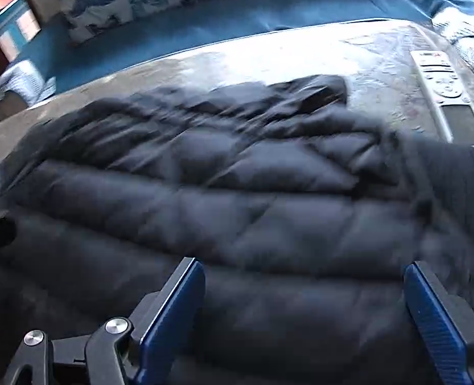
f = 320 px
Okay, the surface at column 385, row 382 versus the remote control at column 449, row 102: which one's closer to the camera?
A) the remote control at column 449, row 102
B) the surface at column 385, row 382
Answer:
B
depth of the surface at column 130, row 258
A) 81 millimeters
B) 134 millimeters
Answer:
B
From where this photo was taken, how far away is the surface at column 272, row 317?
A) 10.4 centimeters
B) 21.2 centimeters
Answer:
A
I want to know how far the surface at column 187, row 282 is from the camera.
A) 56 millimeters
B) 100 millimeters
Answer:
B
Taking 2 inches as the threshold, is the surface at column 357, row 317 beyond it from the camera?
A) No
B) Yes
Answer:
B
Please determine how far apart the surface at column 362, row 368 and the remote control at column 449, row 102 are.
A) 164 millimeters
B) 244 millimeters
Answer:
B
